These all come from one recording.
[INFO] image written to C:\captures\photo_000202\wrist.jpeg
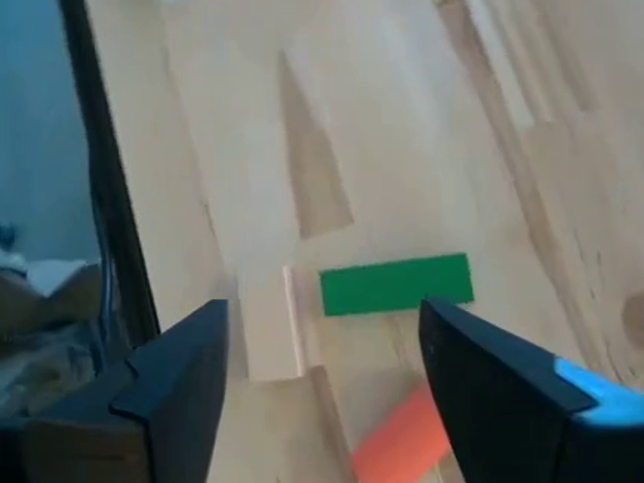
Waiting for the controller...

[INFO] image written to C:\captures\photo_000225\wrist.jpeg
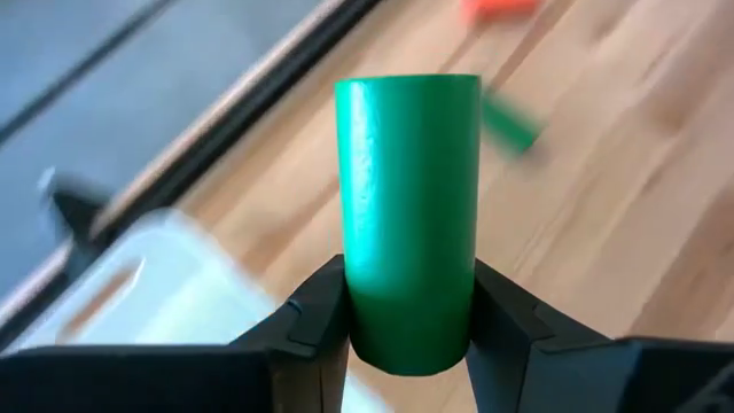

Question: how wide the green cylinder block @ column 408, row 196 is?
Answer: 2.9 cm

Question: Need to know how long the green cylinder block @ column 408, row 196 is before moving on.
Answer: 6.2 cm

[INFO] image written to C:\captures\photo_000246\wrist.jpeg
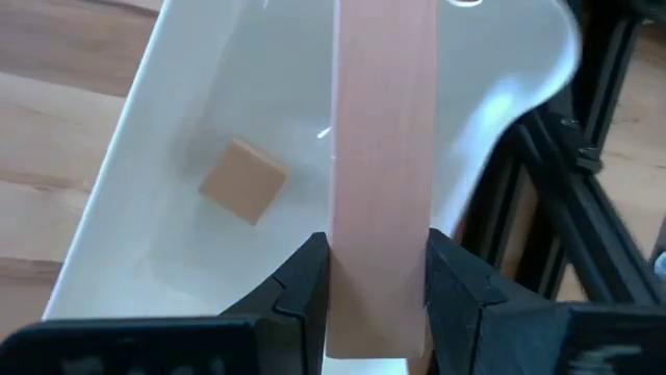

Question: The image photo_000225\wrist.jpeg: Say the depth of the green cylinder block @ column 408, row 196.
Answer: 7.3 cm

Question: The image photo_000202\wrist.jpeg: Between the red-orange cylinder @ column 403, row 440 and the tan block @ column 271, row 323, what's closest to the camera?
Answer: the red-orange cylinder

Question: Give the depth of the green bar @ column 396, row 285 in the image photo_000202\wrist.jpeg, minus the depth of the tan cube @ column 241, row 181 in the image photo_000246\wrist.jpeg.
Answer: 8.2 cm

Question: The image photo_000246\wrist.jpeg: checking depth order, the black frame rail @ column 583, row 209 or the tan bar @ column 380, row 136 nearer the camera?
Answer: the tan bar

